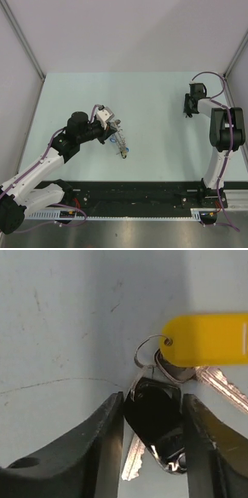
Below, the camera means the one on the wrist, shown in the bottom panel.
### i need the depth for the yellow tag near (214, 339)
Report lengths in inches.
6 inches

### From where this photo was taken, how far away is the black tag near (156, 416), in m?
0.15 meters

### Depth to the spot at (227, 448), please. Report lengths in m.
0.08 meters

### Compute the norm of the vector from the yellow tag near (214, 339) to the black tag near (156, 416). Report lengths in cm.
4 centimeters

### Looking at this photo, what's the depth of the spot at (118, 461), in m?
0.14 meters

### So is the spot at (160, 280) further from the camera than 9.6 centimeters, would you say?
yes

